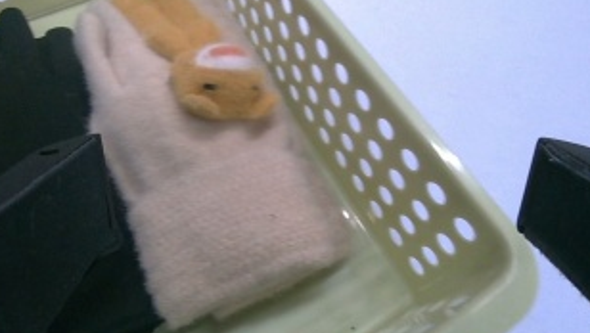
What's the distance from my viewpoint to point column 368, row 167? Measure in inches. 7.0 inches.
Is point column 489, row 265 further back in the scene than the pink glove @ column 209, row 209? nope
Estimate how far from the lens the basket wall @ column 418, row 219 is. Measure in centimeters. 16.0 centimeters, roughly.
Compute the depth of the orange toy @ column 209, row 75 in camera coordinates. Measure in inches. Estimated at 6.6 inches.
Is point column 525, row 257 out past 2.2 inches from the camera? yep
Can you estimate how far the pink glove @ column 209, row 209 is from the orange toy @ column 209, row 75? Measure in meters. roughly 0.054 meters
